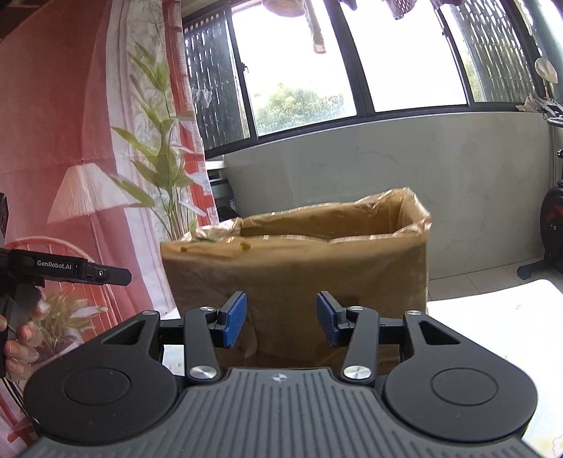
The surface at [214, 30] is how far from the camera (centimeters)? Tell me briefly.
The surface at [214, 30] has a depth from the camera of 155.1 centimeters.

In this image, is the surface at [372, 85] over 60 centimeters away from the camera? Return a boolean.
True

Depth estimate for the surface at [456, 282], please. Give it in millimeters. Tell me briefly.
The surface at [456, 282] appears at a camera distance of 1307 millimeters.

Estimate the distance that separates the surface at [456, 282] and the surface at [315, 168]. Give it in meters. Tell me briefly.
The distance from the surface at [456, 282] to the surface at [315, 168] is 1.109 meters.

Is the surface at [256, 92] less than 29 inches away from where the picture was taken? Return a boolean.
False

